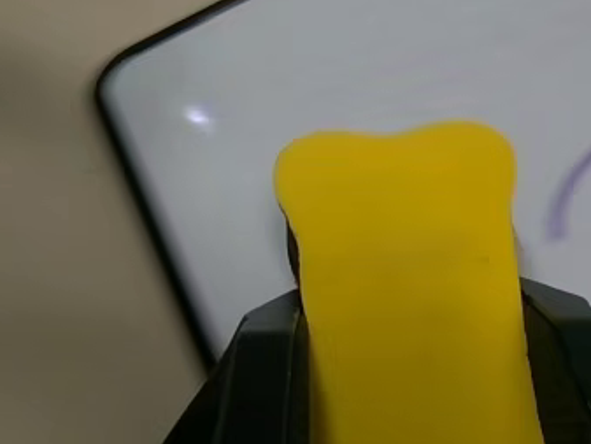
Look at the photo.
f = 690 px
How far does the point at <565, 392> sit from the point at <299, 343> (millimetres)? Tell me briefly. approx 30 mm
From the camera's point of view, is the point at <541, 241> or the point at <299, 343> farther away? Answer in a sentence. The point at <541, 241>, it's more distant.
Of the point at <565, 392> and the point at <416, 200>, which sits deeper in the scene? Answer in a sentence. The point at <416, 200> is deeper.
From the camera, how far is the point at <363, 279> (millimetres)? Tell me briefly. Roughly 89 mm.
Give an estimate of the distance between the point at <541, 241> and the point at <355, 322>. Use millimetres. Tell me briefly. Around 40 mm, point to point.
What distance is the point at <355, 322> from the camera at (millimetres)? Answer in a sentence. I'd estimate 86 mm.
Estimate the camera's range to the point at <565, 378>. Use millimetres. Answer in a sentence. That's 71 mm.
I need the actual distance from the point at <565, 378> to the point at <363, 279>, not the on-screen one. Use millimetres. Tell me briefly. About 28 mm.
